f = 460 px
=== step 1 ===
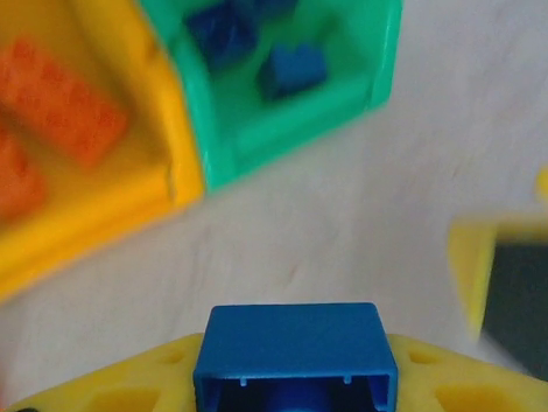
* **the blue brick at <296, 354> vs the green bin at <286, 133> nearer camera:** blue brick
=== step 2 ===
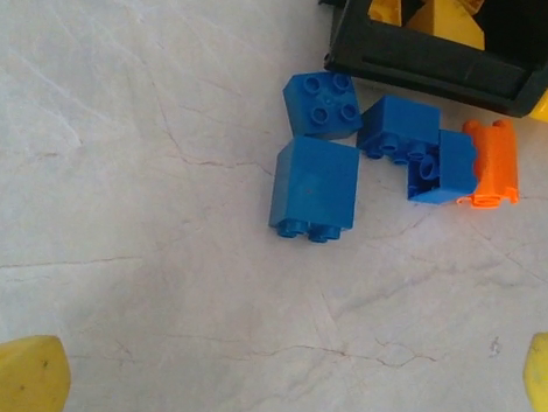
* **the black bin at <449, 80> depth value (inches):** 9.0
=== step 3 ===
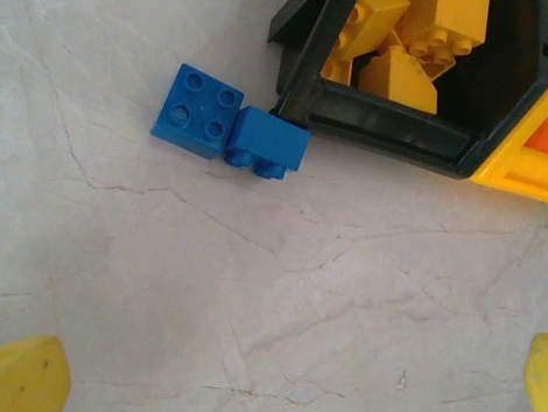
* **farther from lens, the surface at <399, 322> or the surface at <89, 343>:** surface at <399, 322>
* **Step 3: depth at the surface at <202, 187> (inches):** 8.7
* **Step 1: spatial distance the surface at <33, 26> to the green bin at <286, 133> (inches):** 5.7
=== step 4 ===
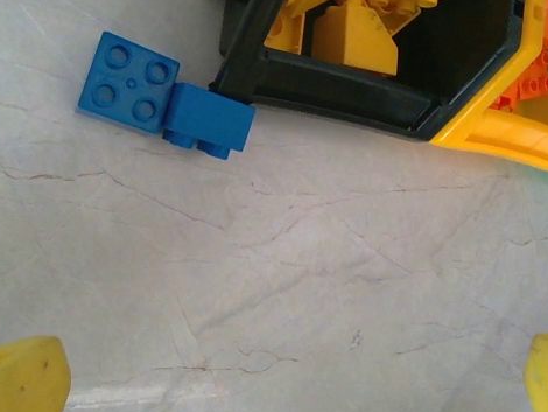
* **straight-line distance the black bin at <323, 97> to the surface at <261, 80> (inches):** 1.3
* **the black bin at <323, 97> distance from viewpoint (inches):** 7.9
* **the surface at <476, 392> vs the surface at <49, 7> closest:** surface at <49, 7>
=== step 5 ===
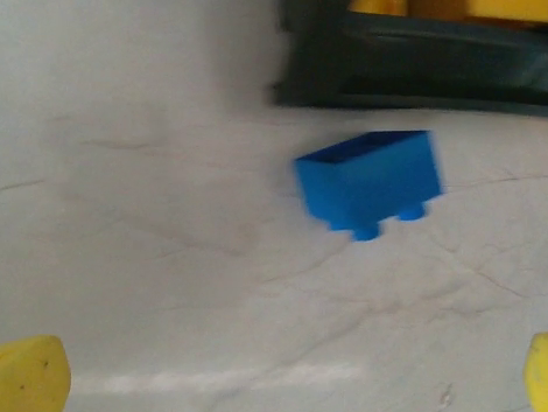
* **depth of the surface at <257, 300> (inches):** 5.9
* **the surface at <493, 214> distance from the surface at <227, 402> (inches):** 4.7
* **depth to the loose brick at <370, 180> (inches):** 4.8
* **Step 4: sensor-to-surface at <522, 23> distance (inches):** 7.5
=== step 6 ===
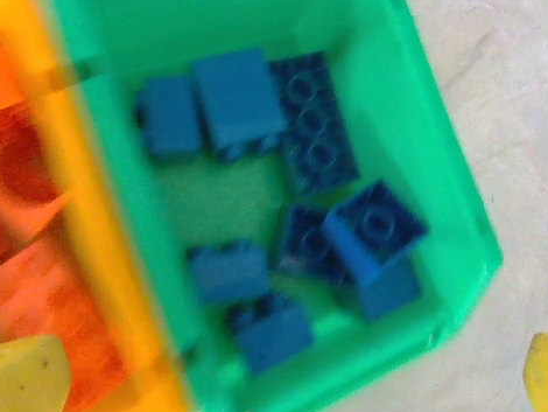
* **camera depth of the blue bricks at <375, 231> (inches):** 7.3
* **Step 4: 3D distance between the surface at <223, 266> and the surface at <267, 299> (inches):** 1.2
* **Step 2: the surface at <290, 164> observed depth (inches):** 8.0
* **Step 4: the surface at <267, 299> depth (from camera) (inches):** 9.3
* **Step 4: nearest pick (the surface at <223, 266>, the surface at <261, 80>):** surface at <261, 80>
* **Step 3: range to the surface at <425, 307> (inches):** 10.5
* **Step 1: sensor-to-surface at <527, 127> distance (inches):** 13.2
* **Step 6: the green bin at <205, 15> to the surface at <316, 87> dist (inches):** 2.3
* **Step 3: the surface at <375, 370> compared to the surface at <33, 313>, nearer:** surface at <33, 313>
